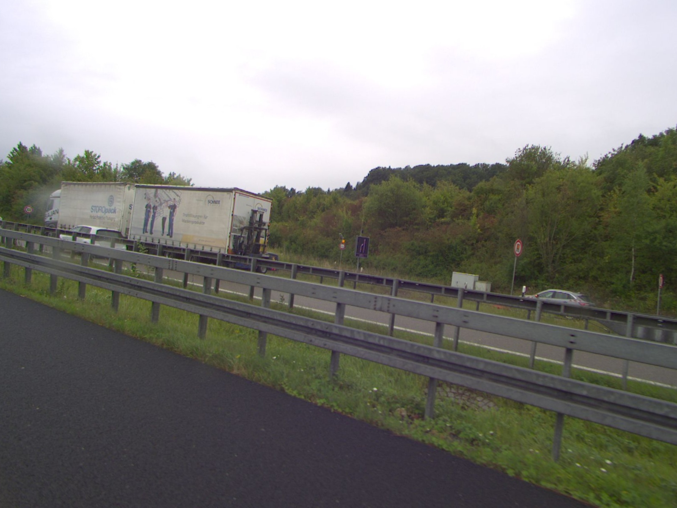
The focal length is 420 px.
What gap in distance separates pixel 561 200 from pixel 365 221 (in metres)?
34.0

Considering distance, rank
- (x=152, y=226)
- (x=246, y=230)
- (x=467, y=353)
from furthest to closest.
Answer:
(x=152, y=226)
(x=246, y=230)
(x=467, y=353)

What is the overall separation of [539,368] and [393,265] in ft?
137

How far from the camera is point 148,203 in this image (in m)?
23.4

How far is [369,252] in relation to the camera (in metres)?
50.5

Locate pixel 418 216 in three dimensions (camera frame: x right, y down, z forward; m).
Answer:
(10.96, -4.98, 56.88)

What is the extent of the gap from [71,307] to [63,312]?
0.41 metres

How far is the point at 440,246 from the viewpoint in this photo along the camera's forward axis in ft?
138

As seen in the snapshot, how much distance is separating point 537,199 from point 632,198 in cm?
773

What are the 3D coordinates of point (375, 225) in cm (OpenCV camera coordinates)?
(523, -383, 5869)

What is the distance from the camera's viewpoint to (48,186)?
55185 millimetres

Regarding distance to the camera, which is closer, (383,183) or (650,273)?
(650,273)

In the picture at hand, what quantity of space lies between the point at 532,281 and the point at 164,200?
93.6 ft

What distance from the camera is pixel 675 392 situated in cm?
598

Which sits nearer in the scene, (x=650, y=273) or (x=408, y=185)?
(x=650, y=273)

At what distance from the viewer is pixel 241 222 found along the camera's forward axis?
19257 millimetres

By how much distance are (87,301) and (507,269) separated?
107 feet

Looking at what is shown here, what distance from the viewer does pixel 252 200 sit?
19640 mm

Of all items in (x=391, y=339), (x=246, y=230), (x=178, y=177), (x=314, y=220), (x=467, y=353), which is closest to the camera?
(x=467, y=353)

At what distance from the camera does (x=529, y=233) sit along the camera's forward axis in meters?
36.2

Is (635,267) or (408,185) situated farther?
(408,185)

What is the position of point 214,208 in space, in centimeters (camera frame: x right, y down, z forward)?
(-592, -212, 2038)

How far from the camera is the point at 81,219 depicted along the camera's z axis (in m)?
27.3
